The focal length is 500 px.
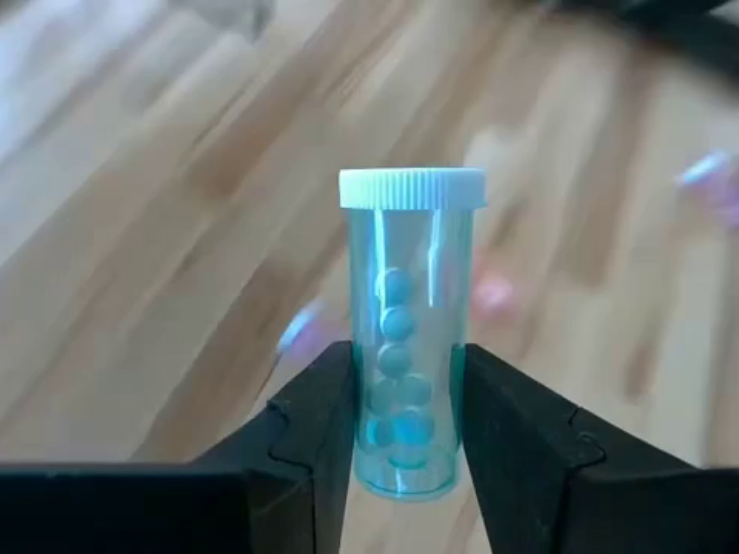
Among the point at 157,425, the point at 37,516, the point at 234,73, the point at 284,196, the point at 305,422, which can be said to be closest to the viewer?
the point at 37,516

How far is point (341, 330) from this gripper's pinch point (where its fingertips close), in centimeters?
20.9

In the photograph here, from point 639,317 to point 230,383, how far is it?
0.927ft

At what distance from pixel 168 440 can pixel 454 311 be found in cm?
23.4

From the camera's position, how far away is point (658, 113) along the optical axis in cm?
44.8

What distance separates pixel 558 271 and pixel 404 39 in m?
0.246

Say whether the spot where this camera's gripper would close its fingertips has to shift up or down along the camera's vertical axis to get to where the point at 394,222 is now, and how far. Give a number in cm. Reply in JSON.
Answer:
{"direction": "up", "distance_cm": 3.0}

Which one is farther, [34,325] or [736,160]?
[736,160]

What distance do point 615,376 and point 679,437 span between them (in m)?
0.054

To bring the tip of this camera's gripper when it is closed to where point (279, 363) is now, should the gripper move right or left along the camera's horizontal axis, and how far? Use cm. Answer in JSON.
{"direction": "left", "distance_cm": 6.4}

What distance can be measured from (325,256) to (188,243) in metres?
0.090

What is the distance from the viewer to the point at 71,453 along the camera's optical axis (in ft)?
0.866

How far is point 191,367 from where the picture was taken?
0.960 ft

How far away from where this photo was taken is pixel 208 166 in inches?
13.94

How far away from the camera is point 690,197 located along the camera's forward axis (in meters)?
0.410

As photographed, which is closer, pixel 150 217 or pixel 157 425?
pixel 157 425

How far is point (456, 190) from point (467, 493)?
243mm

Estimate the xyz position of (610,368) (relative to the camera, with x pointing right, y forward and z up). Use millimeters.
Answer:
(161, 332, -61)

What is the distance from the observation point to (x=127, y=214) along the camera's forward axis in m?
0.329

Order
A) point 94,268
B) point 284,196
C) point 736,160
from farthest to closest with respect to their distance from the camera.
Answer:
point 736,160
point 284,196
point 94,268

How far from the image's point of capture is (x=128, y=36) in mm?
396

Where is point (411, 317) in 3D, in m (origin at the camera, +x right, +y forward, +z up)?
(0.008, 0.095, -0.008)

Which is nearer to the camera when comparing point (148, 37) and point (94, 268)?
point (94, 268)

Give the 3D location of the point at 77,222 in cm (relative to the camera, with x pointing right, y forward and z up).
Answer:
(-18.9, 32.1, 3.6)

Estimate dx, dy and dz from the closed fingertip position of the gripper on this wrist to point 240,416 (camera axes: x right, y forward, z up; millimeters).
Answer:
(-84, 176, -60)

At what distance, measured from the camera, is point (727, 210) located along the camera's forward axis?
410 millimetres

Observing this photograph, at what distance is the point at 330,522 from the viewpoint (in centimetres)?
7.0
